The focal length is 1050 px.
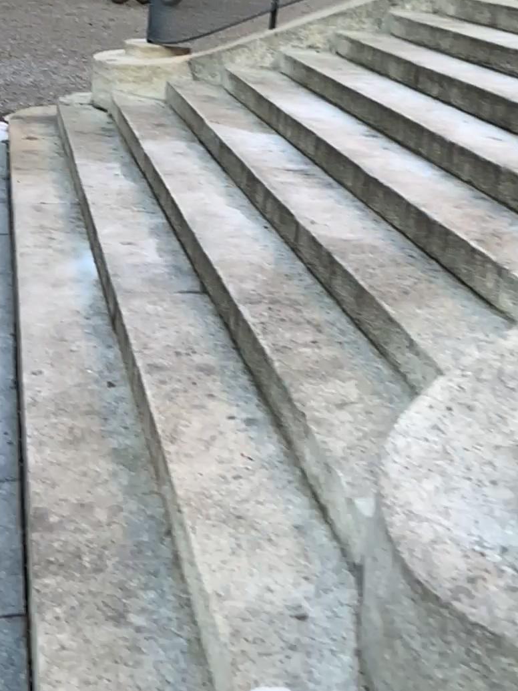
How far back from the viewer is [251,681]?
2.02 m

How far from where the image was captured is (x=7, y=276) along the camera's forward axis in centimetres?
456

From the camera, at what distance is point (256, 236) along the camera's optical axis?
3917 mm

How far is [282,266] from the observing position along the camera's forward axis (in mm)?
3617

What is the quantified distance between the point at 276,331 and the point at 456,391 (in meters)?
0.89

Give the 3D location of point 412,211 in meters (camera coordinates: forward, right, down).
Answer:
(3.61, 0.53, -0.46)

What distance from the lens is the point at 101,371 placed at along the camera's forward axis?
11.1 ft

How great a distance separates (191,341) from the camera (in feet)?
10.8

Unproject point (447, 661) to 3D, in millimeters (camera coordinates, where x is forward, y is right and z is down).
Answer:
(1693, 291, 485)

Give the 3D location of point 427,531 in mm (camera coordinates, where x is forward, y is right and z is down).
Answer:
(1825, 285, 312)

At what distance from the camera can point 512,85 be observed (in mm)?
4439

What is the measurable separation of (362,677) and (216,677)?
0.98 ft

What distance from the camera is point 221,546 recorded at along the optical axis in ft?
7.61

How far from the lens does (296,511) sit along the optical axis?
8.05ft
